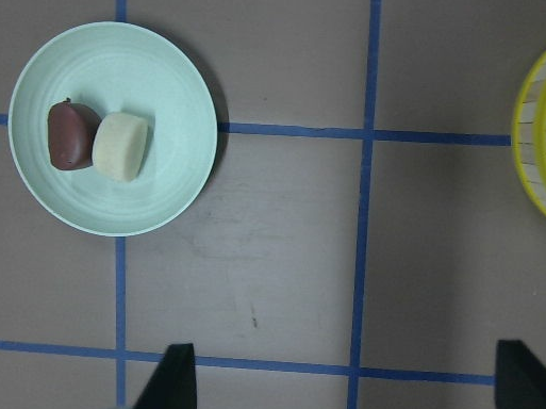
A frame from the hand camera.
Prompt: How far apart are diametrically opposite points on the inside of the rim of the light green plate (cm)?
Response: 19.1

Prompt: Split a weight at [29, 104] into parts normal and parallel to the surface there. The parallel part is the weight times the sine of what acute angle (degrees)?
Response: 49

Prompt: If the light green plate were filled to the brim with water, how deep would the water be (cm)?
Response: 2.3

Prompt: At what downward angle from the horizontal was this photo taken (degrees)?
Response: 78

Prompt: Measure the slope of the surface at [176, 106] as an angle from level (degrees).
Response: 2

